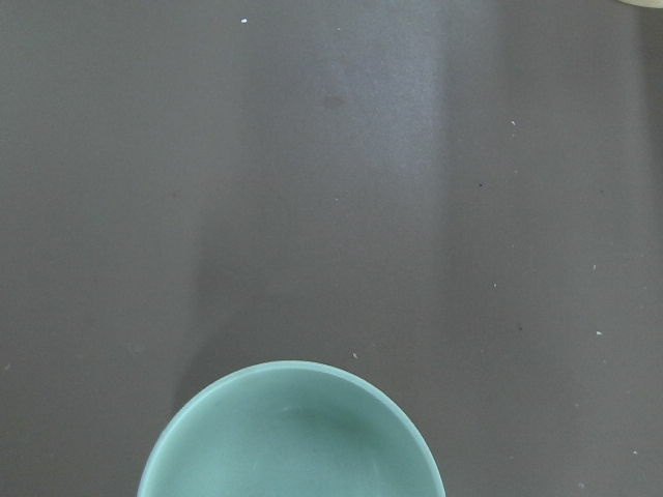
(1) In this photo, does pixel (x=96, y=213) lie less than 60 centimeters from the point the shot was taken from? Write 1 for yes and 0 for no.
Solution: 1
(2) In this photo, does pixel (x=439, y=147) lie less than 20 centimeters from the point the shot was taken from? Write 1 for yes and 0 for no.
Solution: 0
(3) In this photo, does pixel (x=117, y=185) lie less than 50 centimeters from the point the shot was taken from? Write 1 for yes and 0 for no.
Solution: 1
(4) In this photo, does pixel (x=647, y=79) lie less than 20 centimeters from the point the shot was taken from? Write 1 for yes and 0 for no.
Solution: 0
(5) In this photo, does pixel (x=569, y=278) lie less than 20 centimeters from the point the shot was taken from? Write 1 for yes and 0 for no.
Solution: 0
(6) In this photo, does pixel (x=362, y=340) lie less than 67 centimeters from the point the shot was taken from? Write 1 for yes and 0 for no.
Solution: 1
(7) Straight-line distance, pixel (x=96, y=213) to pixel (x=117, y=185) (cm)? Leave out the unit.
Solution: 2.1
